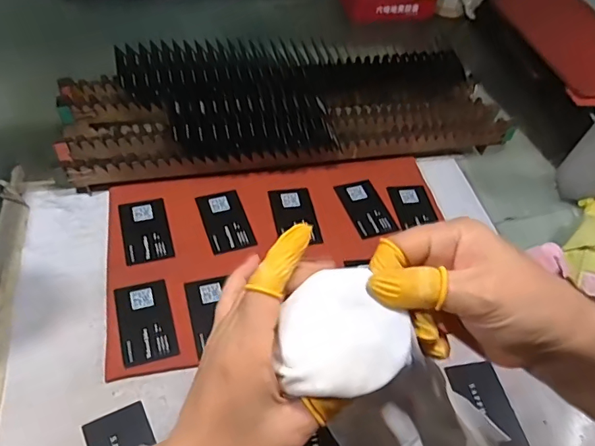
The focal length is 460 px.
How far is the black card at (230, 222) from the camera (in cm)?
52.8
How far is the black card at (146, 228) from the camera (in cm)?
50.8
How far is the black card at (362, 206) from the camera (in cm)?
56.0
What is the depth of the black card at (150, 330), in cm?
44.6
